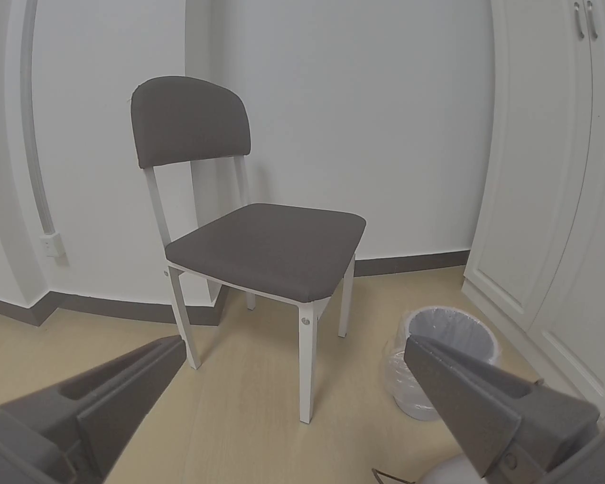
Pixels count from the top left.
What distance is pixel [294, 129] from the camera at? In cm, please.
87.4
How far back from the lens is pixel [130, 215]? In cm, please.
67.0
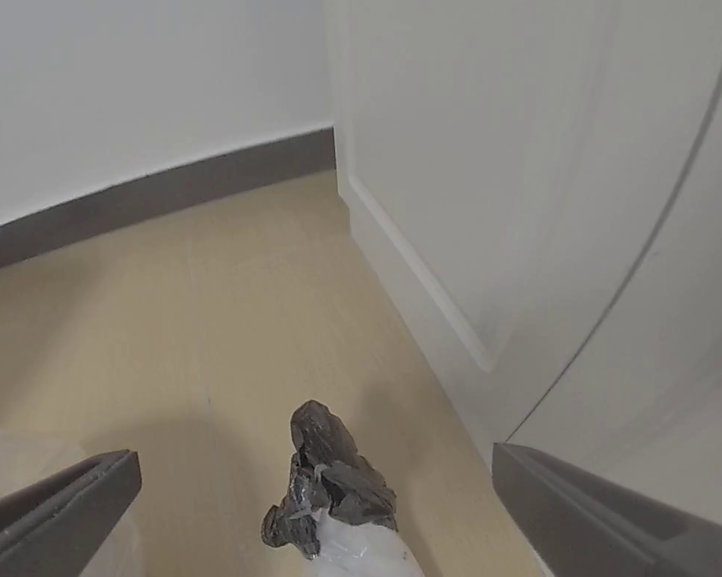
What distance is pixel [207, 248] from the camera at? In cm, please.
60.5
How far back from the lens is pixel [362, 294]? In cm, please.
53.9
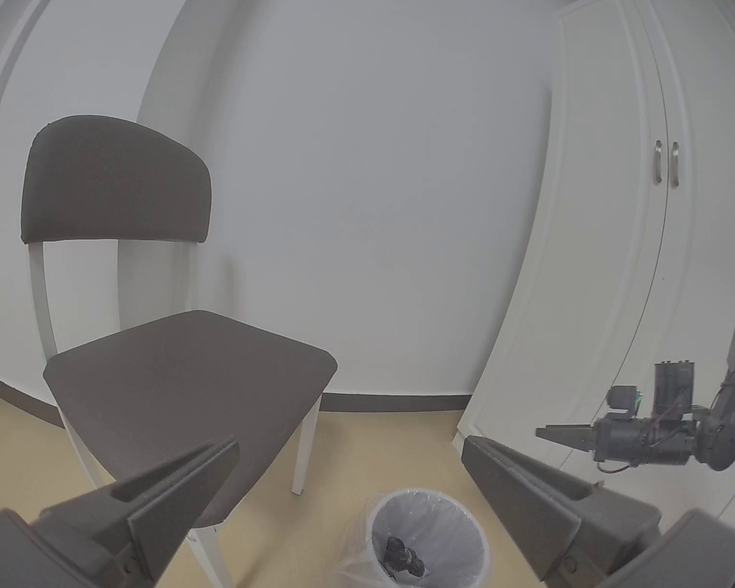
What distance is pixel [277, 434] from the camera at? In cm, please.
24.4
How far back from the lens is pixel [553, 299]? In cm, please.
62.2
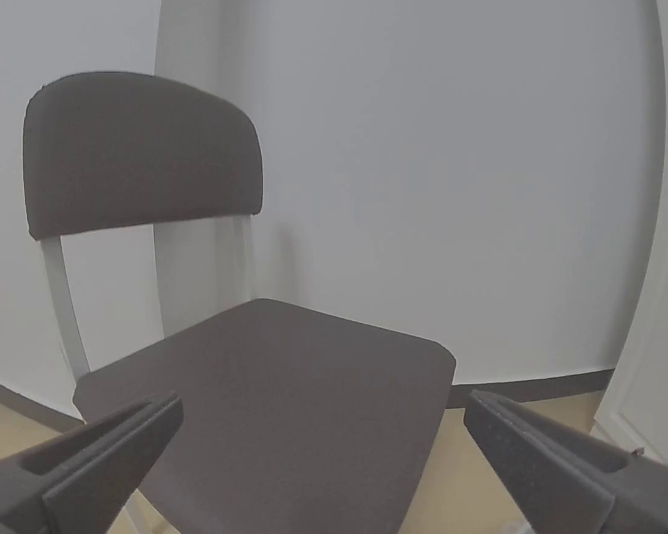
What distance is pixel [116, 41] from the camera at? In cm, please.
37.6
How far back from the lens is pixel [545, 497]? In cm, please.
5.5
